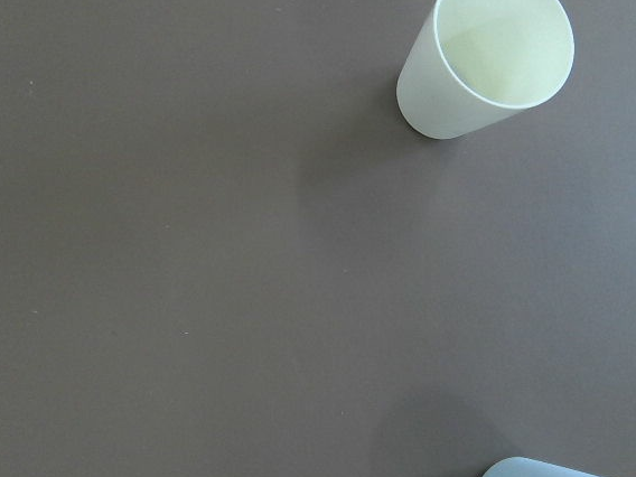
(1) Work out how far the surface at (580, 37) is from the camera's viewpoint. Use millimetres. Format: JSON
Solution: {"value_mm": 364}
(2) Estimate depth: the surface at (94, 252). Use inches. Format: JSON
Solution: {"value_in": 11.1}
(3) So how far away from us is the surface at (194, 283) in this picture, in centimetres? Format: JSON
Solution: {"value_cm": 29.0}
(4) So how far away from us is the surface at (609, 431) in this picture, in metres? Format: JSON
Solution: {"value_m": 0.328}
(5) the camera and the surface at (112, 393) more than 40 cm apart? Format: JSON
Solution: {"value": false}
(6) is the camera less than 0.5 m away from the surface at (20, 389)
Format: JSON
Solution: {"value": true}
